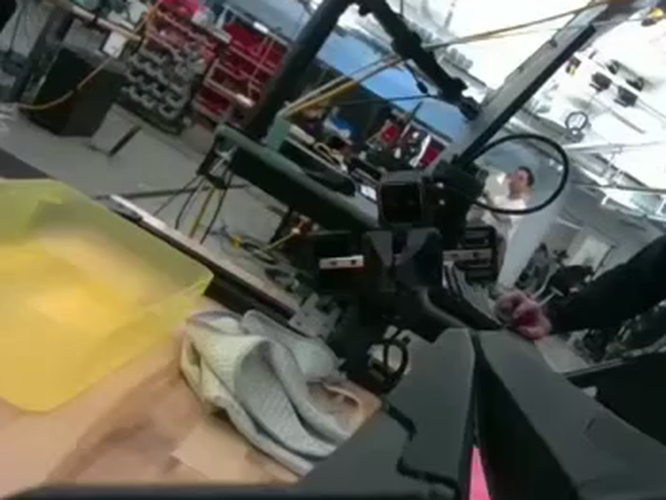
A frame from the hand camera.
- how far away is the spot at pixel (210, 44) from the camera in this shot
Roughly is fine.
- 354 centimeters.
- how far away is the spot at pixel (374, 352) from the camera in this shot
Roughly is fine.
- 54 centimeters.
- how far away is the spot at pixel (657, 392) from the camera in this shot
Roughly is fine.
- 72 centimeters.
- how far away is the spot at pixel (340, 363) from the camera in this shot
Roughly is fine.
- 55 centimeters.
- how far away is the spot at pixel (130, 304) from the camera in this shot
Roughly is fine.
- 50 centimeters.
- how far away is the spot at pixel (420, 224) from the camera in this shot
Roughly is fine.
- 57 centimeters.
